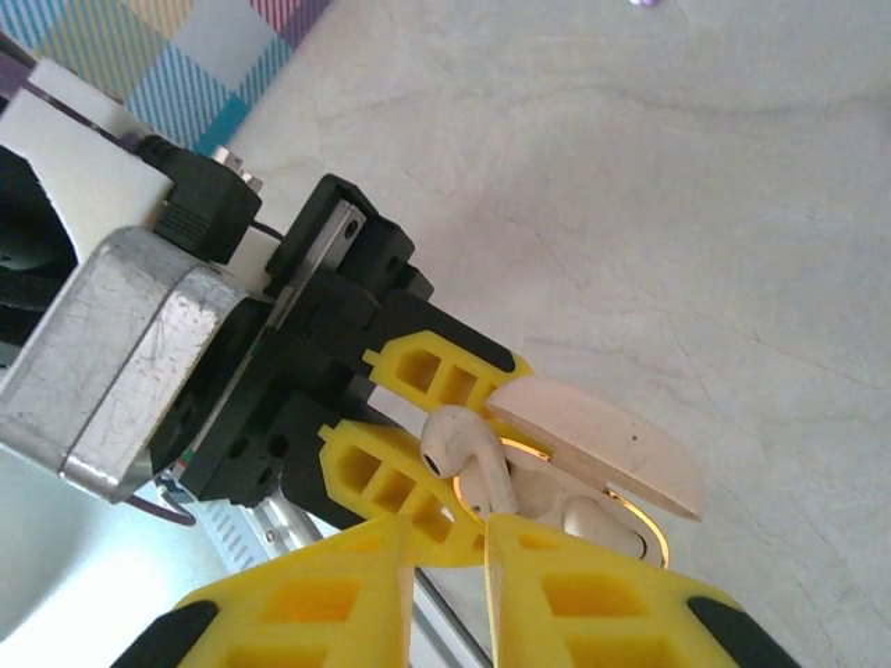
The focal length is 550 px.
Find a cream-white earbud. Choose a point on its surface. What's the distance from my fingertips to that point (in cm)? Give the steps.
Where the fingertips would meet: at (447, 542), depth ≈ 9.3 cm
Cream-white earbud: at (455, 434), depth ≈ 12.9 cm
Ahead = object depth - fingertip depth = 12.9 - 9.3 = 3.6 cm
Right of the fingertips ≈ 0.2 cm
Down from the fingertips ≈ -1.2 cm
Total distance = sqrt(ahead^2 + right^2 + down^2) = sqrt(3.6^2 + 0.2^2 + (-1.2)^2) = 3.8 cm
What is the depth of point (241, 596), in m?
0.07
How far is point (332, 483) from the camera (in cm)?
14.0
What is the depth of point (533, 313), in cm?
38.7
